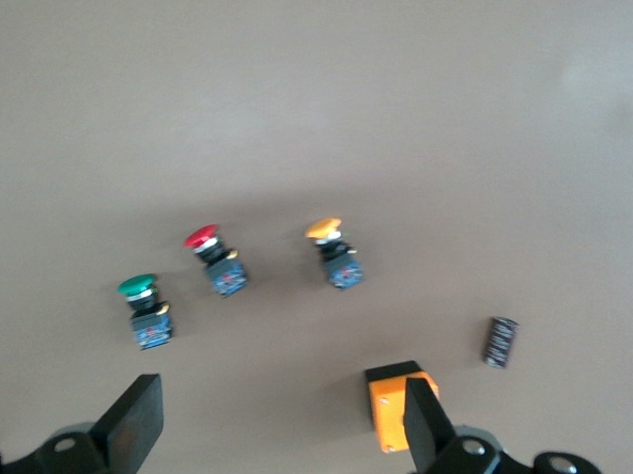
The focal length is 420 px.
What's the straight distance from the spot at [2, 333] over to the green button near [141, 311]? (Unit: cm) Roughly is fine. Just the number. 16
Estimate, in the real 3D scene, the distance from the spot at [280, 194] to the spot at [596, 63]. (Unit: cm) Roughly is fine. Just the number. 42
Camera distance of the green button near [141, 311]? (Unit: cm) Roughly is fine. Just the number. 46
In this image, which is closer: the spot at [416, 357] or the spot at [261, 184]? spot at [261, 184]
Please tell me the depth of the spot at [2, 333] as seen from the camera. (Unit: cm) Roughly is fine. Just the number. 46
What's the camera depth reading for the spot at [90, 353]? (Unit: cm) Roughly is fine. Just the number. 48
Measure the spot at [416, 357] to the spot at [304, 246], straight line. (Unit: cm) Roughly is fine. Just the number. 21
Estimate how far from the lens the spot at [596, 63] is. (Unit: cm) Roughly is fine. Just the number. 50
